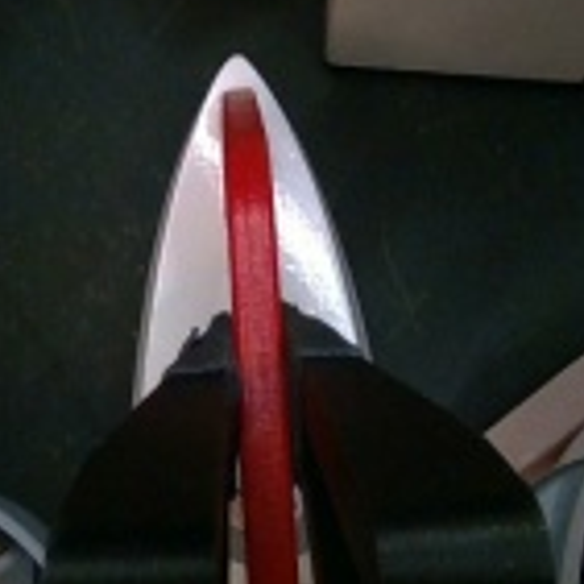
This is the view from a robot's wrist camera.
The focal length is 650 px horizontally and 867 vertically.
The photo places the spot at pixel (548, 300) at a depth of 249 millimetres.
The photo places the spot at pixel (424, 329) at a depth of 250 millimetres.
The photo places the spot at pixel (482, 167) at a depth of 257 millimetres.
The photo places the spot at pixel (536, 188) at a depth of 256 millimetres.
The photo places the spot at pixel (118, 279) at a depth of 254 millimetres.
